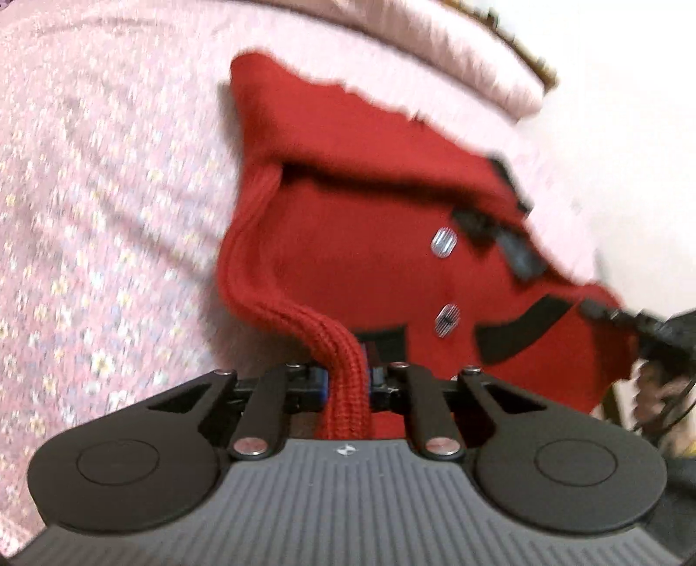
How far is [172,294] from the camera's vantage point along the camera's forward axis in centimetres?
16.5

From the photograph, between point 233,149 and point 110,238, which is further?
point 233,149

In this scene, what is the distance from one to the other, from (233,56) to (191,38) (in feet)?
0.26

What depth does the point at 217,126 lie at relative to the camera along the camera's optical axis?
9.88 inches

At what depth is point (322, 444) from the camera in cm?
6.1

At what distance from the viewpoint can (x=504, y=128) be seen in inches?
32.44

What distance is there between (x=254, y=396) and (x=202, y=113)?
0.883 ft

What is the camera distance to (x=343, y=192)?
26.7 cm

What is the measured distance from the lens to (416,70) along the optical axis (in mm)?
673

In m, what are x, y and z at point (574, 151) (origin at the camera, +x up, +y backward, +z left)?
(0.786, -1.614, -1.464)

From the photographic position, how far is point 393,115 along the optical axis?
406 millimetres

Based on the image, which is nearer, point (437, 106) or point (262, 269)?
point (262, 269)

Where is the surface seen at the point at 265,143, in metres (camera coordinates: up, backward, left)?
(0.100, -0.231, 0.063)

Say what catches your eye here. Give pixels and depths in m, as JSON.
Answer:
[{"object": "small red cardigan", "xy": [357, 261], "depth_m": 0.247}, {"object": "pink flowered bed", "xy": [87, 217], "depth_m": 0.151}]

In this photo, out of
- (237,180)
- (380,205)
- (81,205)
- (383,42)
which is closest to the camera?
(81,205)

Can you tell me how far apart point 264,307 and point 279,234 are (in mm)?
84

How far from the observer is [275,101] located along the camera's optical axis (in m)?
0.24

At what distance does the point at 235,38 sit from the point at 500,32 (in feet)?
7.64
